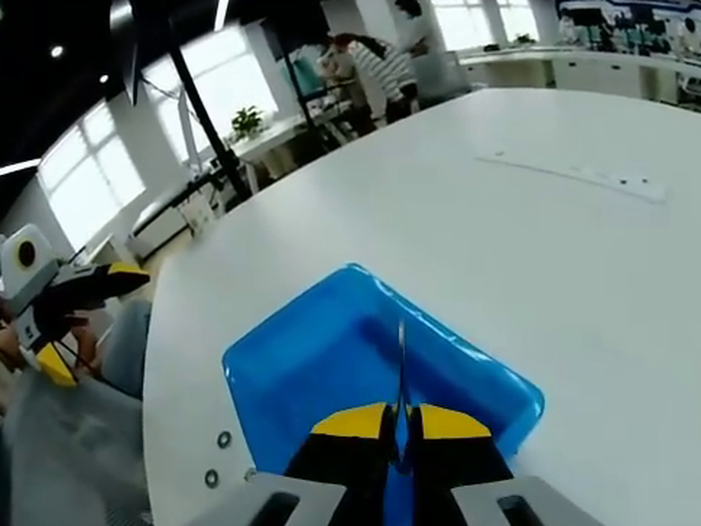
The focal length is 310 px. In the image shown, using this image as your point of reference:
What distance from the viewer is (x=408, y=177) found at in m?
0.453

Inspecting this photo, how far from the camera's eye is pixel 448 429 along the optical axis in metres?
0.079

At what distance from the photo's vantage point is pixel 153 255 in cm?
369.2

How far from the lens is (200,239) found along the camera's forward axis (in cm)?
64.1

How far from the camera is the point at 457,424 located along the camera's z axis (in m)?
0.082

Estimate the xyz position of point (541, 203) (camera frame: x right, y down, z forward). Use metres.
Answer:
(0.204, -0.066, 0.278)

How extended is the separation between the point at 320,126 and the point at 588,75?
85.18 inches

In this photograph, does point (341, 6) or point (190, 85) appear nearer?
point (190, 85)

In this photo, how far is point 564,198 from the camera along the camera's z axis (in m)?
0.267

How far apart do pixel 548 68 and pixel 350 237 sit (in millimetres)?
3922

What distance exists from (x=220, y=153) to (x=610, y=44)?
5.678 metres

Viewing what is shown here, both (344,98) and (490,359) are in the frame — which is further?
(344,98)

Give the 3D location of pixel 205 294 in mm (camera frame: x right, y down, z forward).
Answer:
(-213, 45, 410)

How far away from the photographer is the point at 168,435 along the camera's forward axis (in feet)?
0.726

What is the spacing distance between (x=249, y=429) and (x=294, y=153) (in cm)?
285.3

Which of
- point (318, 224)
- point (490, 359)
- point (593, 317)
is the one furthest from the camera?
point (318, 224)

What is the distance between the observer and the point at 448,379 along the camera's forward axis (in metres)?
0.163
